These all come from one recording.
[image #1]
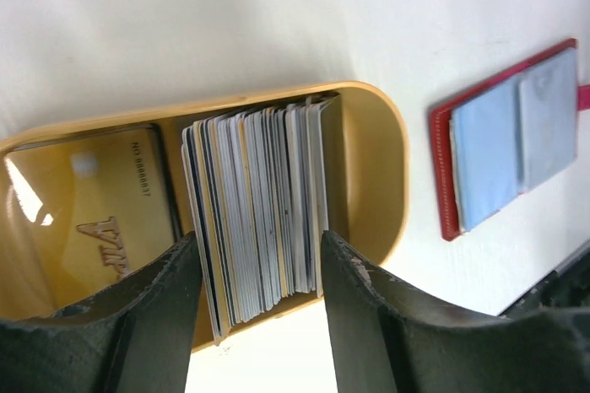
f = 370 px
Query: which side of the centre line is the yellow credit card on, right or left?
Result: left
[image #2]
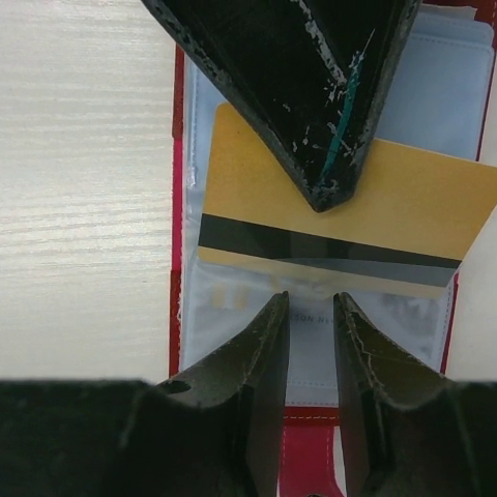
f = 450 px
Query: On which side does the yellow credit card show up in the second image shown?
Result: right
